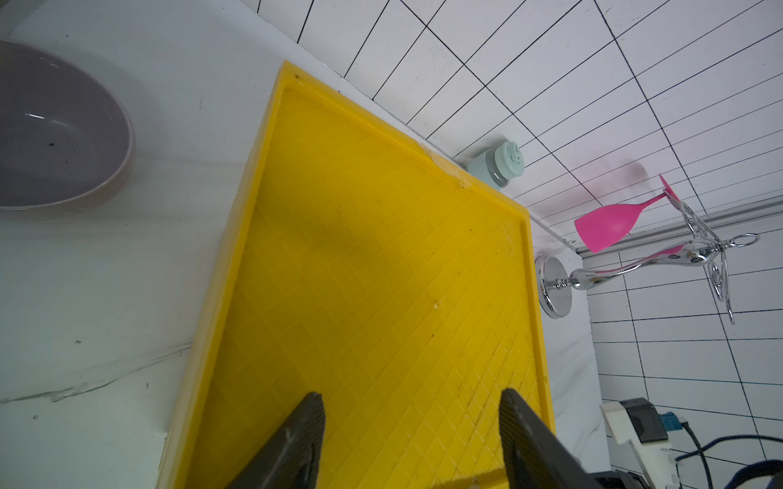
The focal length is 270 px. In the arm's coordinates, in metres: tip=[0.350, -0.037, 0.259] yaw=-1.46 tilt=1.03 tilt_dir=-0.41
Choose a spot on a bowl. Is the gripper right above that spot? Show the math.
Bowl: pixel (82, 141)
Going straight down, the gripper lands at: (366, 393)
Offset right in the picture ≈ -0.159 m
Offset up in the picture ≈ 0.172 m
Picture right, in the arm's axes = (cos(yaw), sin(yaw)) = (cos(-1.46), sin(-1.46)) = (0.111, -0.994)
Picture up, in the arm's axes = (-sin(yaw), cos(yaw)) = (0.994, 0.111)
Move = offset right * picture right + offset up * picture up = -0.159 * (0.111, -0.994) + 0.172 * (0.994, 0.111) = (0.153, 0.177) m
Target = tip + move = (0.350, -0.037) + (0.153, 0.177) = (0.503, 0.140) m
Distance to move = sqrt(0.153^2 + 0.177^2) = 0.234 m
Lined up (within 0.02 m)? 0.234 >= 0.02, so no
